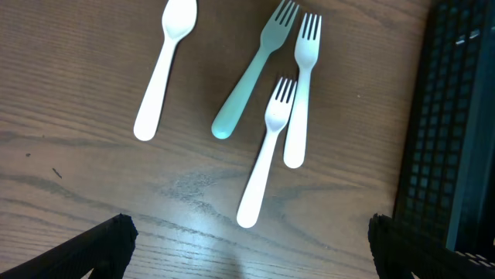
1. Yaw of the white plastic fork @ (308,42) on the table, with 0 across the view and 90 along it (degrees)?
82
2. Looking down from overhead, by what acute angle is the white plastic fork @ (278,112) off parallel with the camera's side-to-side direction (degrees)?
73
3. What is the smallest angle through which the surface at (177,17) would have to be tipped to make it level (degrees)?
3
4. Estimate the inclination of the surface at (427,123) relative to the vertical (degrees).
4
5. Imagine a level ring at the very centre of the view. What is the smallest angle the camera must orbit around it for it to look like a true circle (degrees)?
3
